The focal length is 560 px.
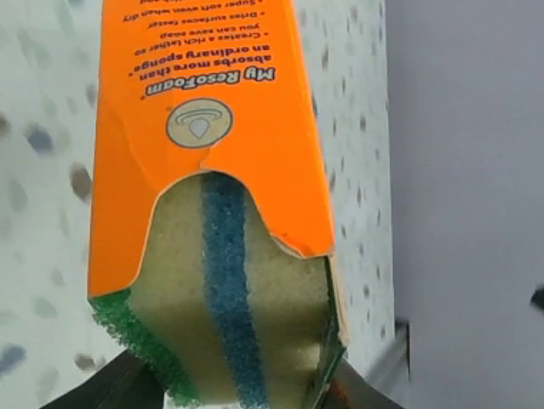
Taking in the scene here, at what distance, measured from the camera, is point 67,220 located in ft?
0.95

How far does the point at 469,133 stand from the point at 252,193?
665 mm

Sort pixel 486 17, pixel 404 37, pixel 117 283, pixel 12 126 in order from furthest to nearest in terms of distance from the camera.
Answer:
pixel 404 37, pixel 486 17, pixel 12 126, pixel 117 283

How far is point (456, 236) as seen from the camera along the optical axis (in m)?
0.74

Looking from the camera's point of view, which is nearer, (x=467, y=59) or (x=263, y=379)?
(x=263, y=379)

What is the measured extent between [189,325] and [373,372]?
25.51 inches

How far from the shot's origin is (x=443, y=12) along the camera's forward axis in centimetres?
69.3

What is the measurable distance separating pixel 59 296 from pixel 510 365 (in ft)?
2.14

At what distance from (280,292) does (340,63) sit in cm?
52.7

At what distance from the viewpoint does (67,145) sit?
29.0cm

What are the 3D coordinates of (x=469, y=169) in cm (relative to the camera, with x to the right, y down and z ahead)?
(25.0, -4.3, 71.5)

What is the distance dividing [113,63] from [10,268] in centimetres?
18.5

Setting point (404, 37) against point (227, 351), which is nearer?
point (227, 351)

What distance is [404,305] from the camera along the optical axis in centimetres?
79.7

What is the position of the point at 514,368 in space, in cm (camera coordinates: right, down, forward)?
(32.9, 22.1, 73.7)

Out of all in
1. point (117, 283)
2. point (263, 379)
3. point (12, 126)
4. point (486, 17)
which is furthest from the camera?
point (486, 17)

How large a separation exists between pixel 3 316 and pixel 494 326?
65.3 cm

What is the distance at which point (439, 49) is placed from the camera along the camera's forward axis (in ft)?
2.31

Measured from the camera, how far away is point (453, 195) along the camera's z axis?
0.73 meters

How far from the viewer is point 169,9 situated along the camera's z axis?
118 mm

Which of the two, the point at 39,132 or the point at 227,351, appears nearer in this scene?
the point at 227,351

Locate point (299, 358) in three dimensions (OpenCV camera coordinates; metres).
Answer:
(0.005, 0.029, 0.105)

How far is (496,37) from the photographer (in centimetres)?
66.9
